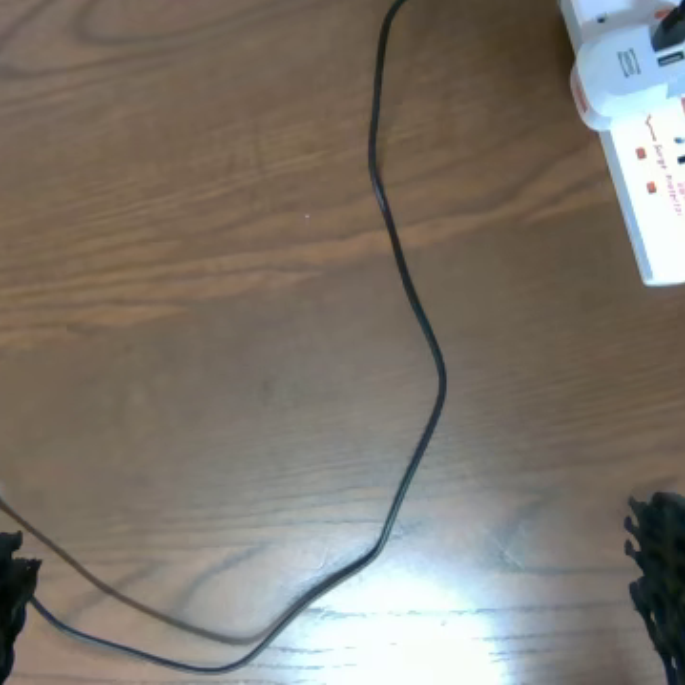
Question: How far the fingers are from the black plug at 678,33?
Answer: 38.0 cm

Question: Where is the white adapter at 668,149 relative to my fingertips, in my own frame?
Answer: Right 22.0 cm; up 2.1 cm; forward 32.0 cm

